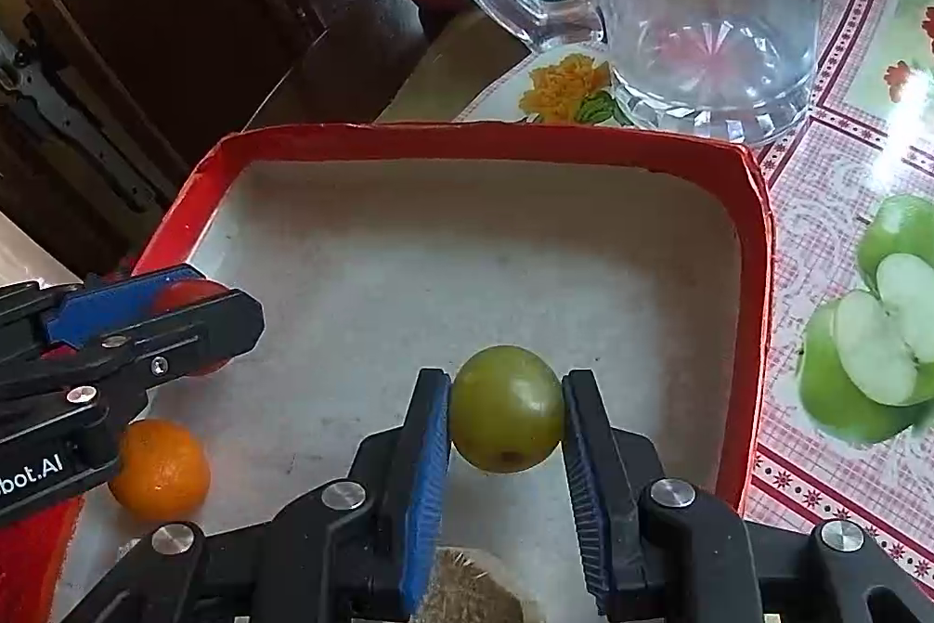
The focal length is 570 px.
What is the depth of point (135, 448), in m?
0.14
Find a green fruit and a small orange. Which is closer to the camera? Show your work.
Green fruit: at (504, 394), depth: about 10.9 cm
Small orange: at (159, 482), depth: about 13.6 cm
Compare the depths: 10.9 < 13.6
Answer: green fruit
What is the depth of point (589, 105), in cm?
21.6
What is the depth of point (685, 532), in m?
0.07
